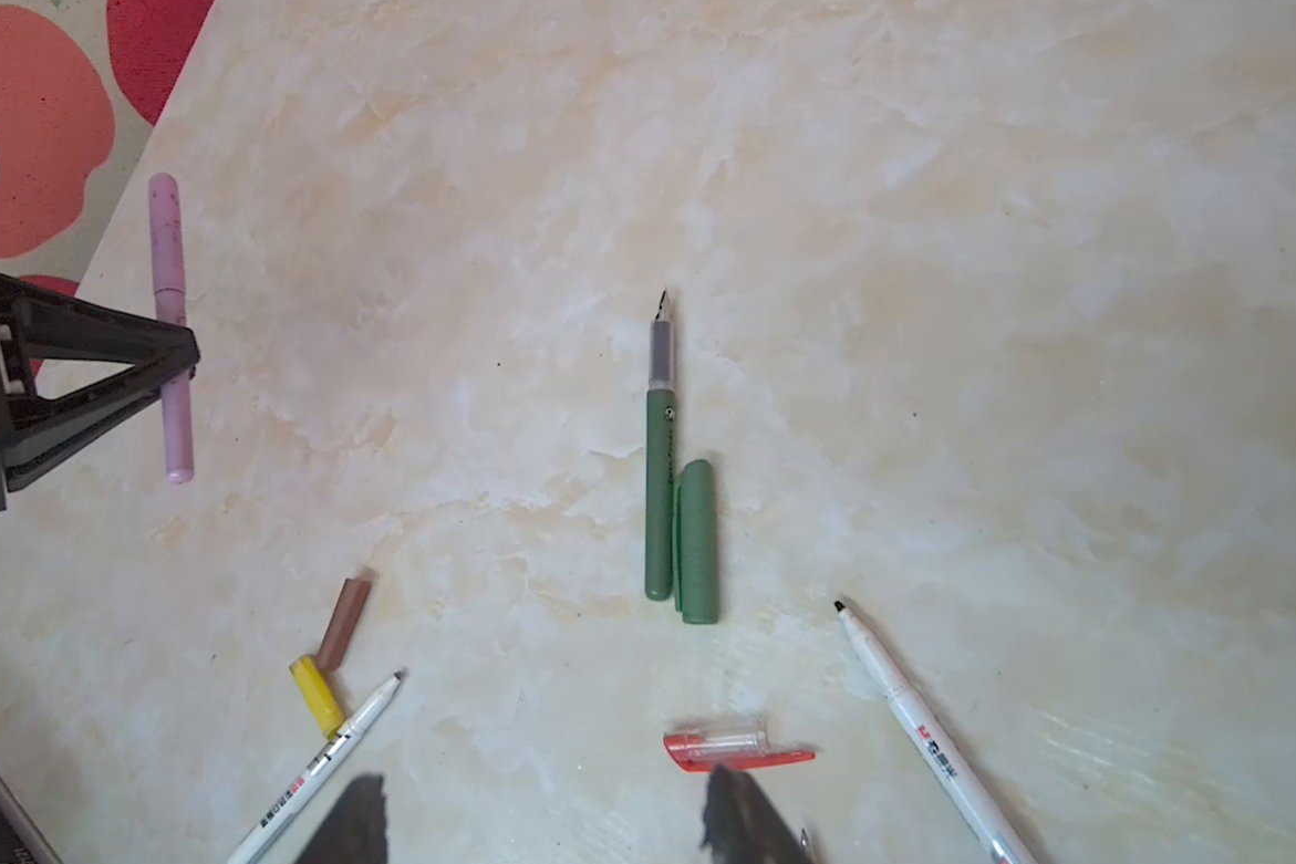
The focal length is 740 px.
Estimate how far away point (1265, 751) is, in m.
0.201
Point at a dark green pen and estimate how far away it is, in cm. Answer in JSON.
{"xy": [662, 321], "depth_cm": 32.2}
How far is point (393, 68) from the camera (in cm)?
48.5
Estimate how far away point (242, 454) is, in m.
0.442
